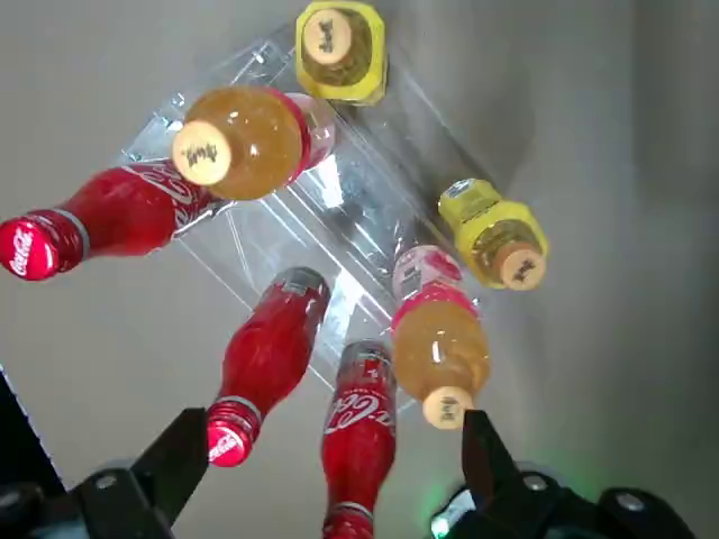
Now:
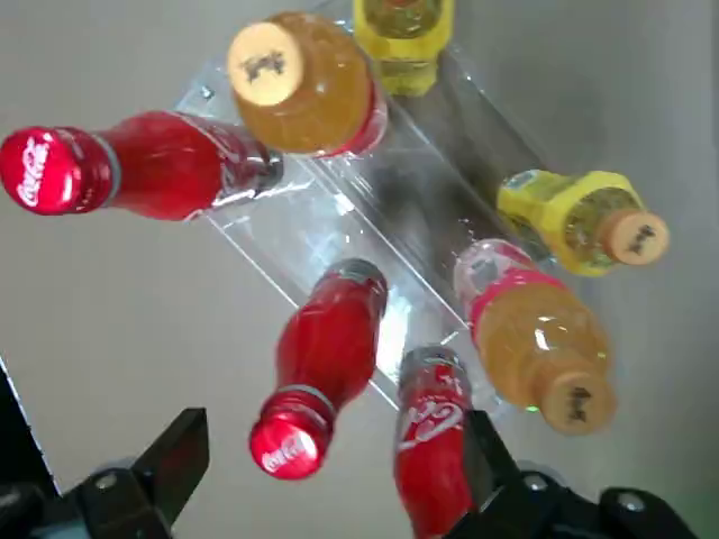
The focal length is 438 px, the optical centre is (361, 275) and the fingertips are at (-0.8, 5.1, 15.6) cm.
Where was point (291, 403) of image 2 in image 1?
[225, 412]
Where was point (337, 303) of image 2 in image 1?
[276, 318]
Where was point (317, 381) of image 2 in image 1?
[249, 392]
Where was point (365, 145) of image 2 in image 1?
[313, 164]
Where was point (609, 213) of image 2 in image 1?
[504, 244]
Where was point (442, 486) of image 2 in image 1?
[353, 468]
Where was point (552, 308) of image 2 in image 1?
[449, 323]
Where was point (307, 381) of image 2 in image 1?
[241, 392]
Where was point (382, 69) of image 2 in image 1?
[325, 100]
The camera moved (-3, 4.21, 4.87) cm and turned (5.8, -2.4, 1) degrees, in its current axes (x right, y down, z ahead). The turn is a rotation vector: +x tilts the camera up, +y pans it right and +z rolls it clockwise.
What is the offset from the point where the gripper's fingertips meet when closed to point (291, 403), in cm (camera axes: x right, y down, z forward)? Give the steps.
Same point in image 1: (225, 412)
Lens distortion: small
Corrected for the turn = (225, 412) rotated by (-5.8, 2.4, -1) degrees = (243, 463)
Shift in y = 463 - 403 = 60 px
Pixels from centre = 463 - 275 = 188 px
Depth = (focal length · move down - pixels from centre · move ahead) / shift = (438 · 4.21 - 188 · 4.87) / 60 = (1843.98 - 915.56) / 60 = 928.42 / 60 = 15.5 cm
Right of the camera = (x - centre x) · depth / focal length = (291 - 361) · 15.5 / 438 = -2.5 cm
Down from the camera = (y - centre y) · depth / focal length = (403 - 275) · 15.5 / 438 = 4.5 cm
From the fingertips = (right, down, depth) - fingertips = (-2.5, 4.5, 15.5) - (-0.8, 5.1, 15.6) = (-1.7, -0.6, -0.1) cm
Between the fingers? yes
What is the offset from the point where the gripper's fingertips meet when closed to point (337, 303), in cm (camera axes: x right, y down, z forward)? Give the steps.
Same point in image 1: (276, 318)
Lens distortion: small
Corrected for the turn = (276, 318) rotated by (-5.8, 2.4, -1) degrees = (295, 364)
Shift in y = 364 - 303 = 61 px
Pixels from centre = 364 - 275 = 89 px
Depth = (focal length · move down - pixels from centre · move ahead) / shift = (438 · 4.21 - 89 · 4.87) / 61 = (1843.98 - 433.43) / 61 = 1410.55 / 61 = 23.1 cm
Right of the camera = (x - centre x) · depth / focal length = (337 - 361) · 23.1 / 438 = -1.3 cm
Down from the camera = (y - centre y) · depth / focal length = (303 - 275) · 23.1 / 438 = 1.5 cm
From the fingertips = (right, down, depth) - fingertips = (-1.3, 1.5, 23.1) - (-0.8, 5.1, 15.6) = (-0.5, -3.6, 7.5) cm
Between the fingers? no
